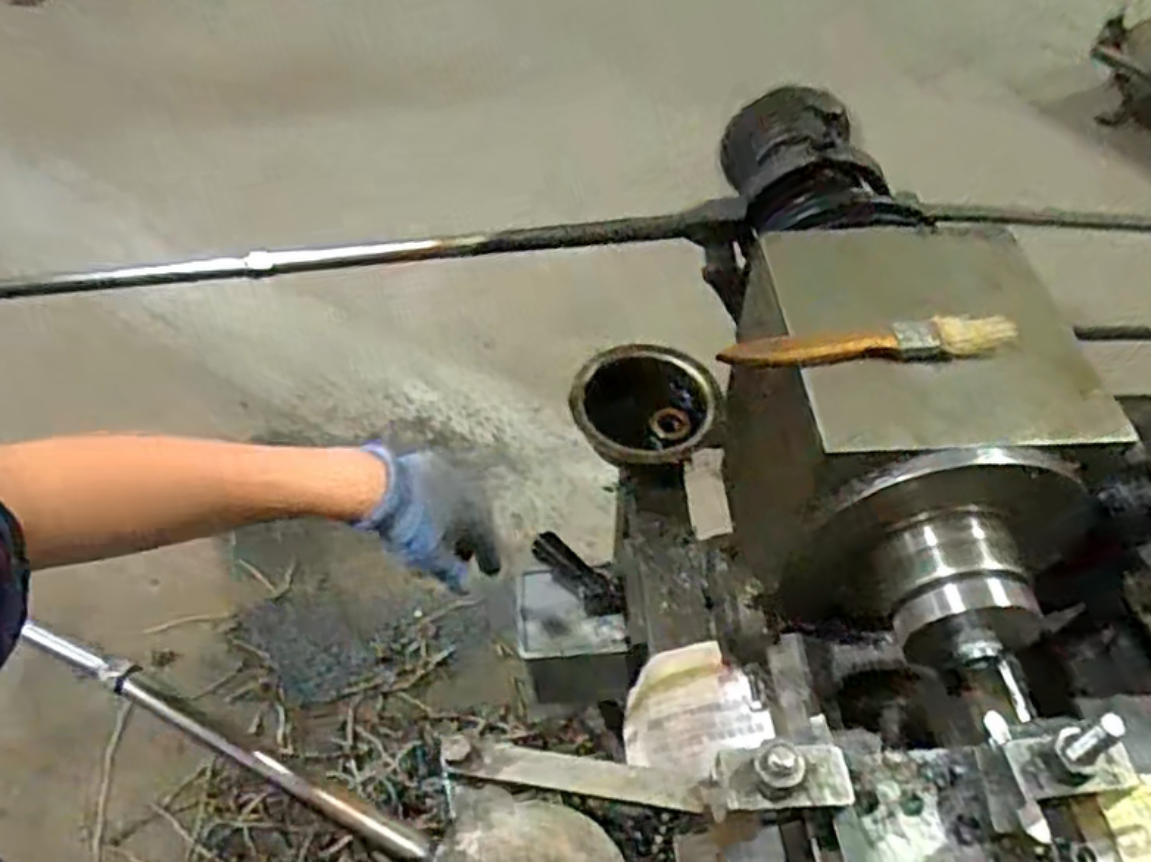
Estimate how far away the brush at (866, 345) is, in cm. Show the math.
Edge pixels: (719, 352), (1016, 339)
Actual span parallel to the image plane ≈ 15.3 cm
Apparent span = √((1016 − 719)² + (352 − 339)²) = 297 px
Focal length ≈ 850 px
Distance = focal length × actual span / apparent span = 850 × 15.3 / 297 = 43.8 cm
